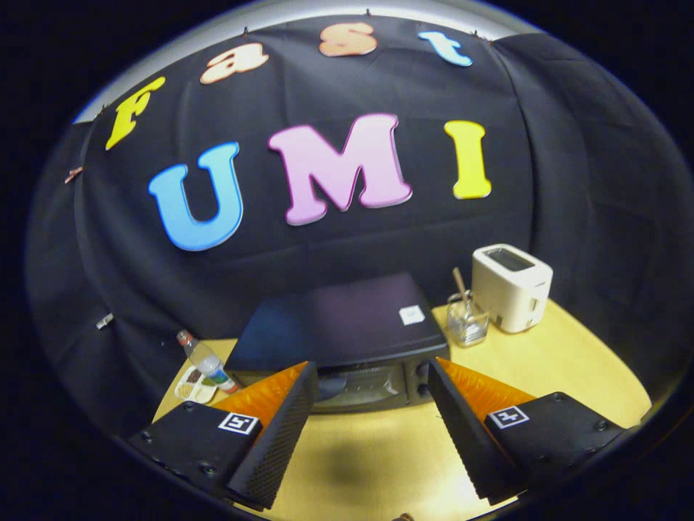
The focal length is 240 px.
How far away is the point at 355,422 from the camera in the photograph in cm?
30.5

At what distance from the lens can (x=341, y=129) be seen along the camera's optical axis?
1.940 feet

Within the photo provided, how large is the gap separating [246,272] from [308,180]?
364 millimetres

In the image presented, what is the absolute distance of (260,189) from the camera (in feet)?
2.04

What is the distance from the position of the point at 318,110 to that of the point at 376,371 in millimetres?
738

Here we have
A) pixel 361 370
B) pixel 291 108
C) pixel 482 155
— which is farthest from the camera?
pixel 482 155

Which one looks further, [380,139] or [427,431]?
[380,139]

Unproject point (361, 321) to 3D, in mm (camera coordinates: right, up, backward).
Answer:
(21, -103, -337)

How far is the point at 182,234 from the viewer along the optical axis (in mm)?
616

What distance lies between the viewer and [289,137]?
22.78 inches

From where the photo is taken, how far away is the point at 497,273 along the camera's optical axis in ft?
1.31

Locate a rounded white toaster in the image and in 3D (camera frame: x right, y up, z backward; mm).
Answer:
(512, 286), at (308, -54, -362)

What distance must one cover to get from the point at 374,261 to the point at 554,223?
76.3 cm

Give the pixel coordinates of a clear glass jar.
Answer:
[467,322]

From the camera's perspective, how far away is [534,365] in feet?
1.00

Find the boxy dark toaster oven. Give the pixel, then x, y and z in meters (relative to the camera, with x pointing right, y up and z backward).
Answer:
[344, 325], at (-0.005, -0.109, -0.334)

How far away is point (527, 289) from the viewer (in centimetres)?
34.5

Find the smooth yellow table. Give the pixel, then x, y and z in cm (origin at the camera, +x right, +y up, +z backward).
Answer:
(554,369), at (39.0, -23.8, -27.1)

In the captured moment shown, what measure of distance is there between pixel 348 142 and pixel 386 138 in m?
0.11

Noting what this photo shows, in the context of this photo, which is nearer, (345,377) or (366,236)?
(345,377)

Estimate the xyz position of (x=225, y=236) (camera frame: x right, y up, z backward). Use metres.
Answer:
(-0.367, 0.083, -0.647)
